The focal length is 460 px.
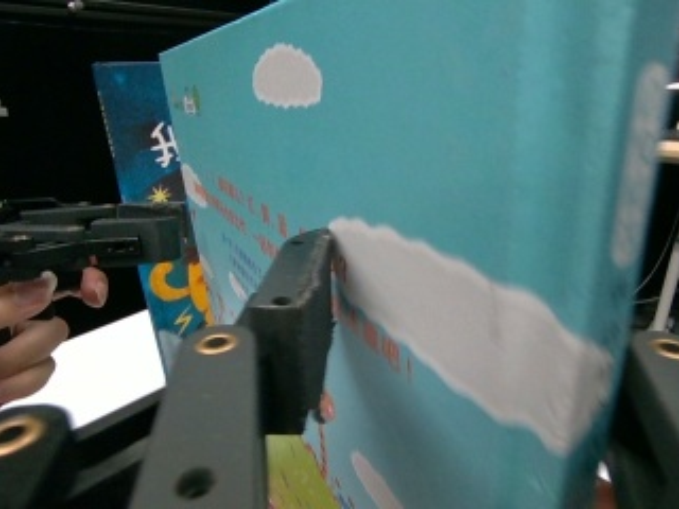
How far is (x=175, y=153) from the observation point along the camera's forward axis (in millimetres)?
383

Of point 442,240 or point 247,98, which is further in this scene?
point 247,98

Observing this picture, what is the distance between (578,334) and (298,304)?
0.042 m

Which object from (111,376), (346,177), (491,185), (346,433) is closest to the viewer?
(491,185)

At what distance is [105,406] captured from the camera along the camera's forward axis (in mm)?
446

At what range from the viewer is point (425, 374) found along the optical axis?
81 millimetres

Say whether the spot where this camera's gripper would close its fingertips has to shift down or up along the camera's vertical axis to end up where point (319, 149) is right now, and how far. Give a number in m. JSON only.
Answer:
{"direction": "up", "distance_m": 0.029}

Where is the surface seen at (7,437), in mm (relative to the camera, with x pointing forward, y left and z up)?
(60, 40, -22)

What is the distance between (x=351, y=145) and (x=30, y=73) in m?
1.179

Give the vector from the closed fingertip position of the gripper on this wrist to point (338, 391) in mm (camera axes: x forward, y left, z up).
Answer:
(20, 19, -32)

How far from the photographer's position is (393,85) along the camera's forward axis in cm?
7.0

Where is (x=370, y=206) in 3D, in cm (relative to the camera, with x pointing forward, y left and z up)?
(8.5, -0.6, 0.9)

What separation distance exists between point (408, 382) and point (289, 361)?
0.024 meters

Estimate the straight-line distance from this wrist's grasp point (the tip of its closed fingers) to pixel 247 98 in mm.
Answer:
86

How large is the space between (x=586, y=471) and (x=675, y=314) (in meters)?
2.222

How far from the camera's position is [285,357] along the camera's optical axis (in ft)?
0.250

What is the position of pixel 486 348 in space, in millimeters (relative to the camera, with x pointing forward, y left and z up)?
(73, -24, -15)

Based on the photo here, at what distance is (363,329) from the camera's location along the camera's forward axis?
0.325 ft

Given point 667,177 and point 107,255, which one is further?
point 667,177

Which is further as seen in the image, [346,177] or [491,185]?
[346,177]

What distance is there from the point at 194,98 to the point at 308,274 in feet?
0.559

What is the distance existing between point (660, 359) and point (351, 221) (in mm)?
58

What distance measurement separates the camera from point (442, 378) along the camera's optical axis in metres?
0.076

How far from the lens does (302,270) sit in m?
0.087

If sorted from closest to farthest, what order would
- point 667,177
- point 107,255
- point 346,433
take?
point 346,433, point 107,255, point 667,177

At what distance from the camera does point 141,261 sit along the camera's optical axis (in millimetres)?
247

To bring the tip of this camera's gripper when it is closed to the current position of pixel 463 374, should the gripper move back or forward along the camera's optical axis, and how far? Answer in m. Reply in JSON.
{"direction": "back", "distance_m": 0.032}
